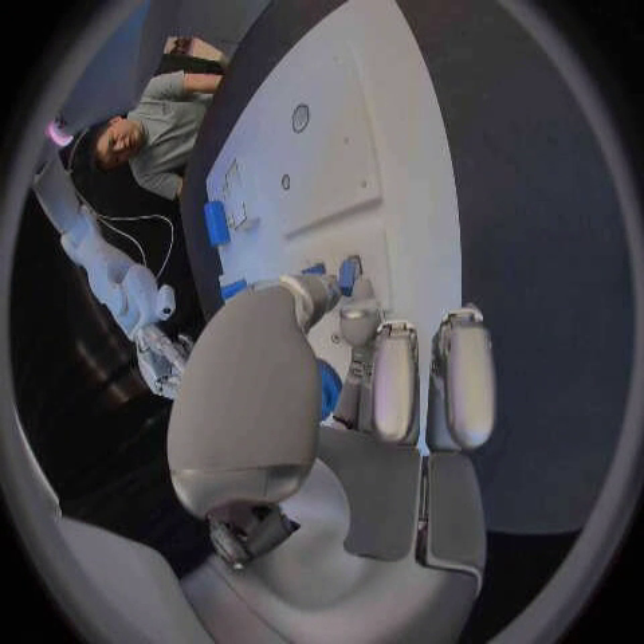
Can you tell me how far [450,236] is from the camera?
9.8 centimetres

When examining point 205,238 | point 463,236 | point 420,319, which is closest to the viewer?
point 463,236

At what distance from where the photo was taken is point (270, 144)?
15.6cm

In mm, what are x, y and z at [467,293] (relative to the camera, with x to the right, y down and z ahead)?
(99, -16, 102)

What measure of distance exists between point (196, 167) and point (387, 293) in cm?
48.5

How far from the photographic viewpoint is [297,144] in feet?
0.448

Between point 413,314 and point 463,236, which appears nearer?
point 463,236

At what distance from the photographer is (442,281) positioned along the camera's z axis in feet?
0.364

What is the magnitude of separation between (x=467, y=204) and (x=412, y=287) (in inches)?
2.45

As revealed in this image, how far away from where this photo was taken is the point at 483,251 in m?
0.087

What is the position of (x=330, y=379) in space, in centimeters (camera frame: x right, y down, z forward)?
(0.7, 5.2, 20.2)

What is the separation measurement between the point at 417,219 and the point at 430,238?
1.3 centimetres

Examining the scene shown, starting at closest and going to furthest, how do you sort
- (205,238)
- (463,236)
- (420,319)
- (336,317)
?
1. (463,236)
2. (420,319)
3. (336,317)
4. (205,238)

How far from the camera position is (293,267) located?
0.192m

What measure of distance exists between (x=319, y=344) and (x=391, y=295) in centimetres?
10.1

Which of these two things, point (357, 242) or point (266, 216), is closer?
point (357, 242)

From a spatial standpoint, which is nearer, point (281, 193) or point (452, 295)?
point (452, 295)

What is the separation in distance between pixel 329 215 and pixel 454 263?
10.1 cm

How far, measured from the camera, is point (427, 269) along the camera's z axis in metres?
0.115

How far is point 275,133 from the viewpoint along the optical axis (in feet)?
0.482

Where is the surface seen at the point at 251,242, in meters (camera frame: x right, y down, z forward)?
(-0.101, -0.088, 0.230)

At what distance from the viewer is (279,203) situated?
0.566 feet

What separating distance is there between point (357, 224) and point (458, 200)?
7.6 centimetres
